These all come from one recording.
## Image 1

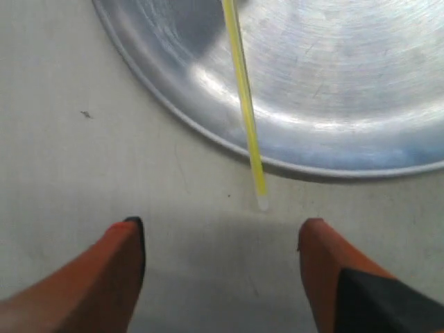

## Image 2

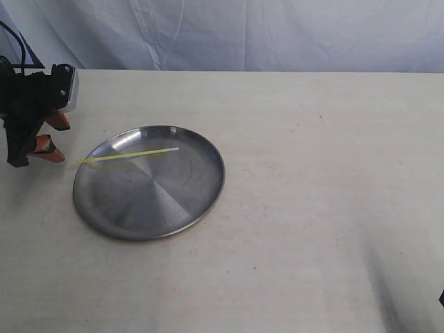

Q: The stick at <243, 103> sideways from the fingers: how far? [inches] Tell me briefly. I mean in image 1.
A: Looks like 0.4 in to the right.
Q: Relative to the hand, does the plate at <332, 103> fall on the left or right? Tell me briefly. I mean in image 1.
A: Looks like right.
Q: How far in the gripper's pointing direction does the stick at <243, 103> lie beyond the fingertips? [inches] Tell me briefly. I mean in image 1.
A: Approx. 2.6 in.
